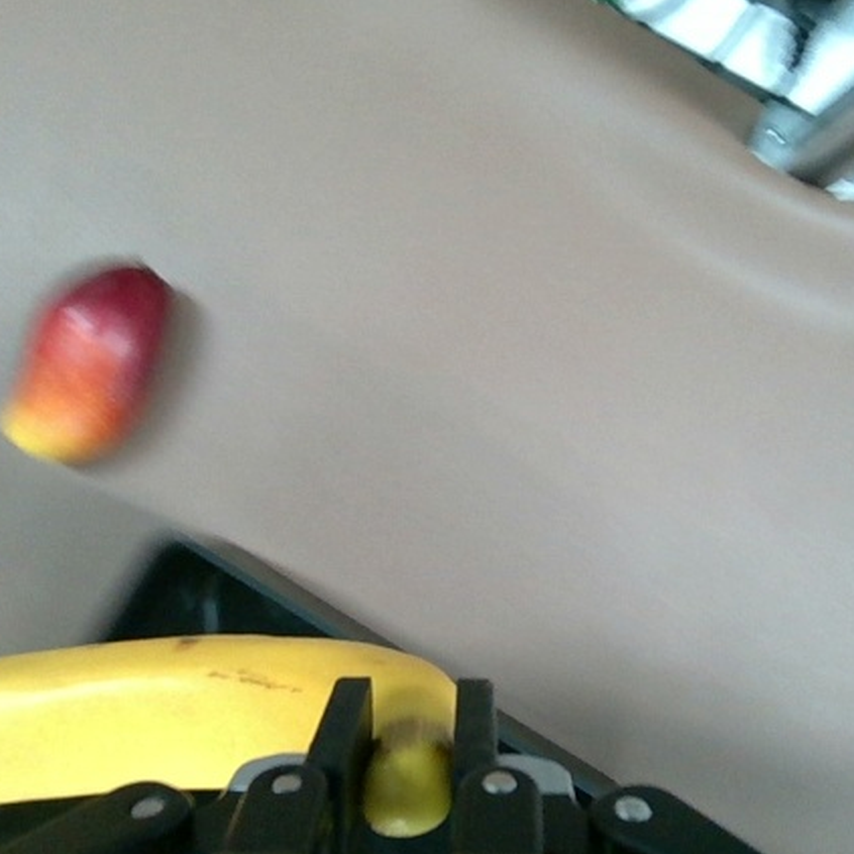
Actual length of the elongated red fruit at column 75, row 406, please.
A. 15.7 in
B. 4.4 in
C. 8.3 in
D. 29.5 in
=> B. 4.4 in
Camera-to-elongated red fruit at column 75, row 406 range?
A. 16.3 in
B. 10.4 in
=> A. 16.3 in
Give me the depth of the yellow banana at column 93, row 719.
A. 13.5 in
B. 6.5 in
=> B. 6.5 in
